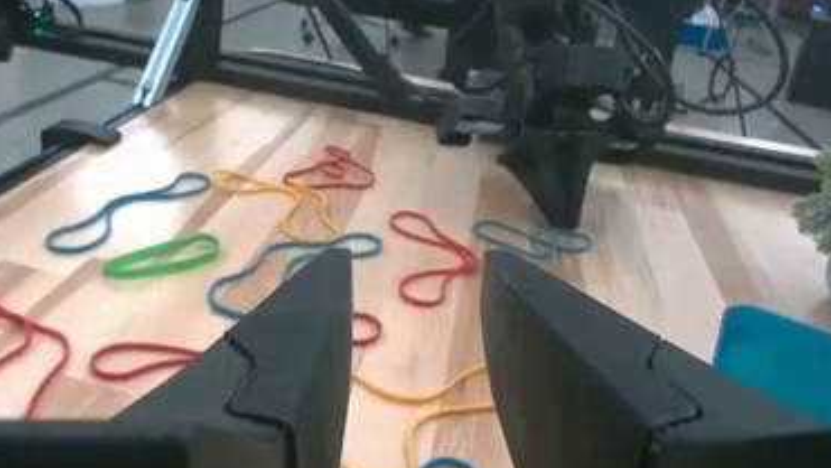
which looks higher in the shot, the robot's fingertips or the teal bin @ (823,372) the robot's fingertips
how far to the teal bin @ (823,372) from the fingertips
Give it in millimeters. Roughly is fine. 348
